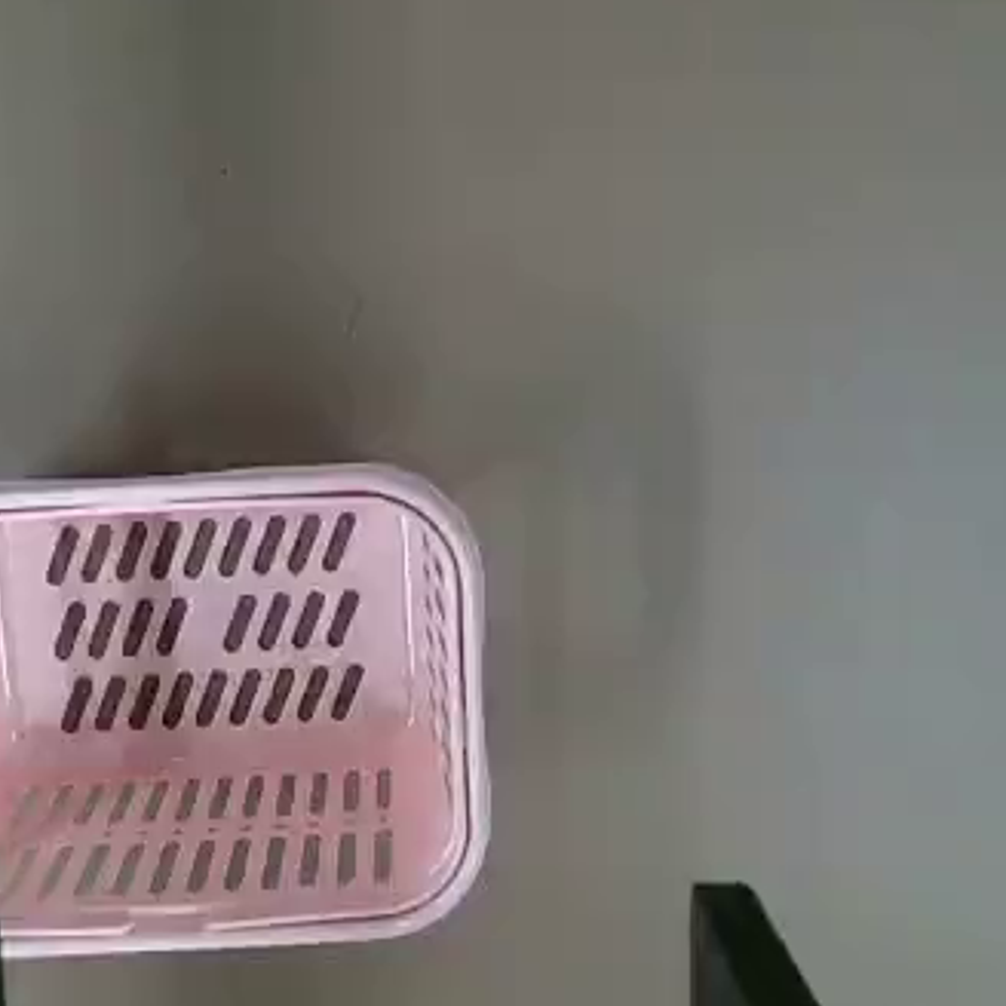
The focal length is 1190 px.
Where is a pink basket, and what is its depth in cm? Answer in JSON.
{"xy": [167, 710], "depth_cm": 63.6}
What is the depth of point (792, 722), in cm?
64.0
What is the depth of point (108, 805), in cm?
59.7
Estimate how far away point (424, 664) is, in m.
0.617
